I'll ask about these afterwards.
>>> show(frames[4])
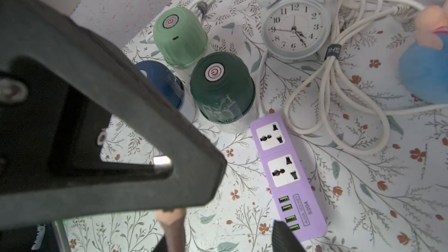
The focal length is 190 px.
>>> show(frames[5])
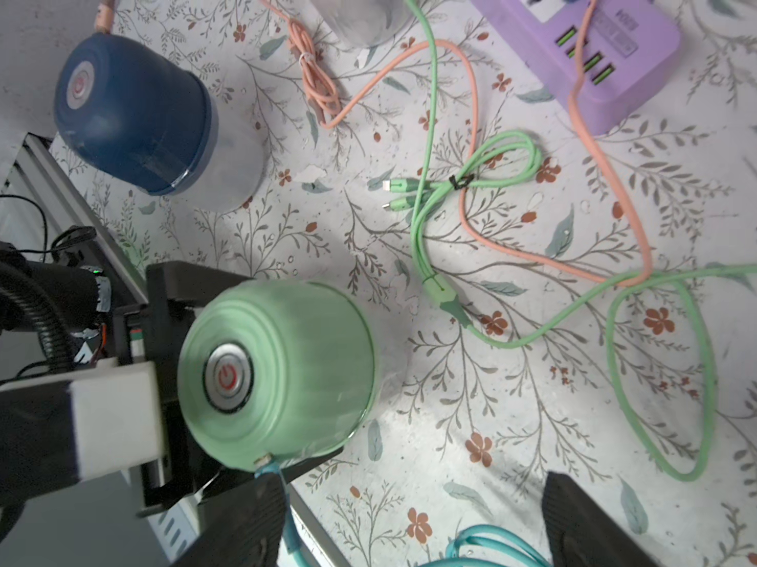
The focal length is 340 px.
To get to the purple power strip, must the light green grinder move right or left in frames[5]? right
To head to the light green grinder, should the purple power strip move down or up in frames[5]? down
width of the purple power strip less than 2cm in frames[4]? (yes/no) no
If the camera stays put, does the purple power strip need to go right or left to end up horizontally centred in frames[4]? left
